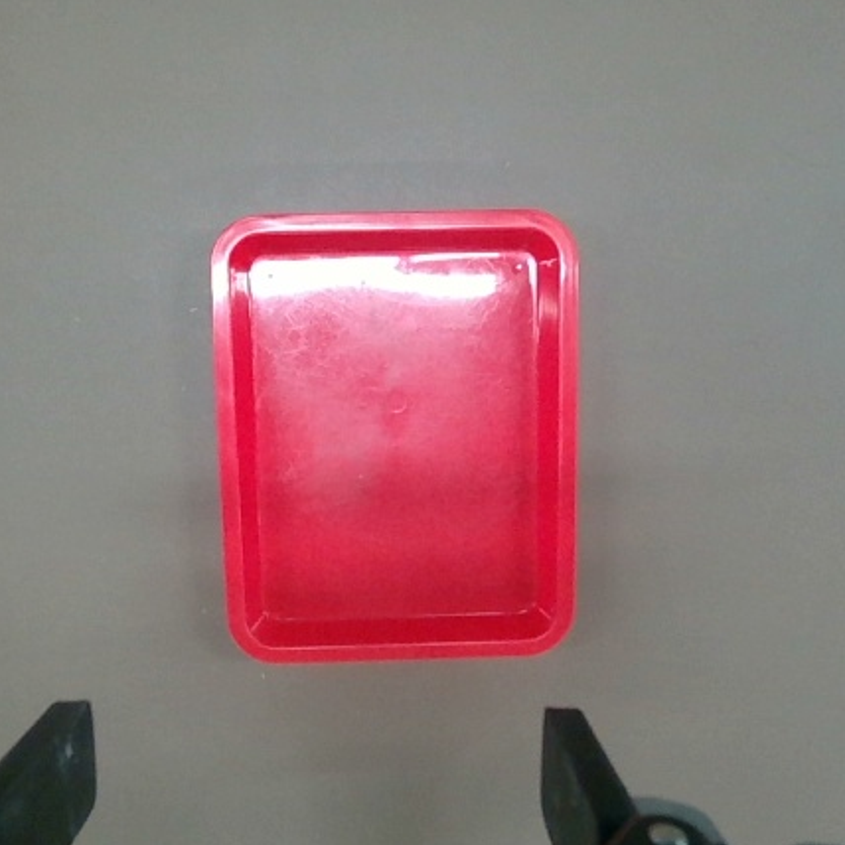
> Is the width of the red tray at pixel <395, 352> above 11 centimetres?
Yes.
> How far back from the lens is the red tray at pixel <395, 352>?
I'd estimate 58.2 centimetres.
